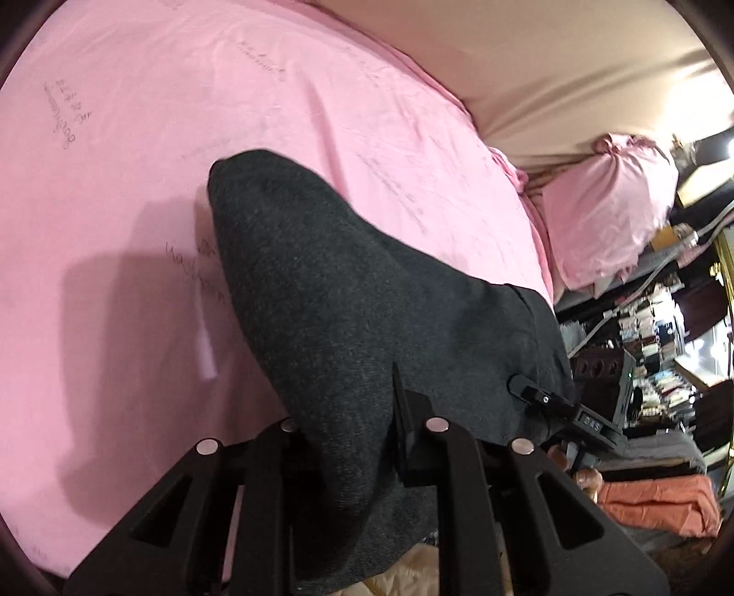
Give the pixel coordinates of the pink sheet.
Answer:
(137, 137)

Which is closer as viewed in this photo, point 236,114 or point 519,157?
point 236,114

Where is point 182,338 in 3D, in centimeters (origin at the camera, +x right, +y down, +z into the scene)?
(-9.8, 2.2, 12.8)

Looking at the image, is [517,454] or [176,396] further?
[176,396]

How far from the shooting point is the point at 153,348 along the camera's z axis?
0.116 metres

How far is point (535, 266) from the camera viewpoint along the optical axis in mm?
621

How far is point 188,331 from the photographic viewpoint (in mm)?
131

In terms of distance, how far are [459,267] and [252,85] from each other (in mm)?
318

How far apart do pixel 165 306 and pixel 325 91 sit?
0.982 feet

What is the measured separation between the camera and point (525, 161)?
65.1 centimetres

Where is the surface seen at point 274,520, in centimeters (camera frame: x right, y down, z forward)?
(-1.9, 4.7, 4.3)

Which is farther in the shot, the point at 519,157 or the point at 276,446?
the point at 519,157

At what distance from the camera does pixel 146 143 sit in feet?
0.429

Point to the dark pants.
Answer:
[348,293]

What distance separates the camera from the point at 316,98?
0.851ft

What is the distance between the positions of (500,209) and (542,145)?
0.291 meters

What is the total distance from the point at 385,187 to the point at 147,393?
276 mm

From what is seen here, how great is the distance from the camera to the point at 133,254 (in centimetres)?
11.9

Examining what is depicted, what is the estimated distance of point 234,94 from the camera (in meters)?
0.189
